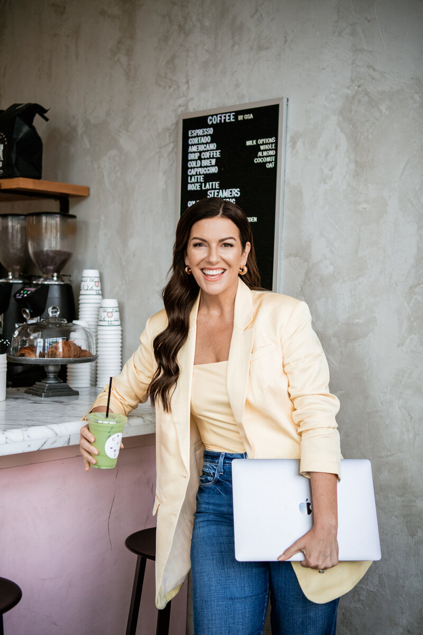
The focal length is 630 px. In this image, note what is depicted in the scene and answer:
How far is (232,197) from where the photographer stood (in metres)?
2.47

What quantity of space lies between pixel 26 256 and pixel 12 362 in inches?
27.0

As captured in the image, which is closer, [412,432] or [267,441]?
[267,441]

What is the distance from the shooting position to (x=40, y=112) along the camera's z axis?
2957mm

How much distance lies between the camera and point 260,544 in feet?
5.04

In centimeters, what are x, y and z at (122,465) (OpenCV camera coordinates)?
(-34, 57, 239)

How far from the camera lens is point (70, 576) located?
221cm

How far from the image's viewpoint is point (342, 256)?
216 centimetres

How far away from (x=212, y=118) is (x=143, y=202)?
518 millimetres

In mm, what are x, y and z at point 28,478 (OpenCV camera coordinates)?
(-612, 536, 2094)

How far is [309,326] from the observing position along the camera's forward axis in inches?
67.9

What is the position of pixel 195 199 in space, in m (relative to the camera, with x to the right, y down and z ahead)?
(-0.06, -0.49, 2.61)

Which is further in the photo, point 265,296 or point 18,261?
point 18,261

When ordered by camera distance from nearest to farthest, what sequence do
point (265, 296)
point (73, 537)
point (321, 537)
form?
1. point (321, 537)
2. point (265, 296)
3. point (73, 537)

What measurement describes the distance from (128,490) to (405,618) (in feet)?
3.50

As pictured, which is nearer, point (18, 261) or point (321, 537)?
point (321, 537)

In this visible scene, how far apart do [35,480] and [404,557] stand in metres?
1.24

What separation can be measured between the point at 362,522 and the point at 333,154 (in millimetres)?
1235

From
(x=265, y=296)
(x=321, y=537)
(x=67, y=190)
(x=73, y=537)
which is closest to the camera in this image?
(x=321, y=537)

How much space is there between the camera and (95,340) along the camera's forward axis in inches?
113

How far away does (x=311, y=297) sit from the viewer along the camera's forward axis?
2.24m

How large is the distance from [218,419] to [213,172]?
117 centimetres

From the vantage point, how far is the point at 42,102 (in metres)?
3.29
